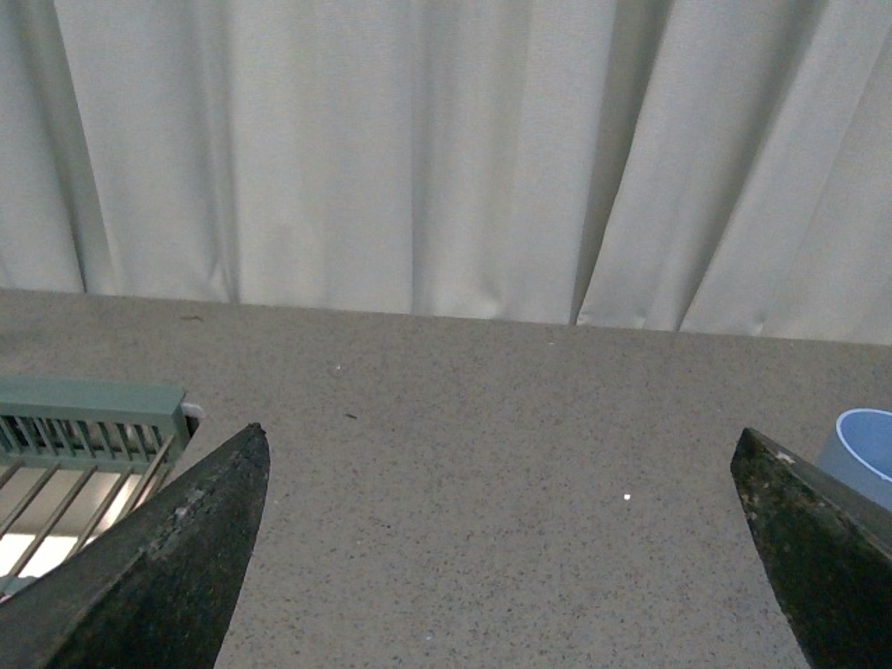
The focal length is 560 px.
1. Say whether I should move up or down, in my camera's view, to point at the blue cup.
down
2. Which direction and how far sideways to align the fingertips with the blue cup, in inches? Number only. Use signs: + is right.
10.0
3. how far till the fingertips are even with the blue cup
(Unit: inches) Number only.
7.6
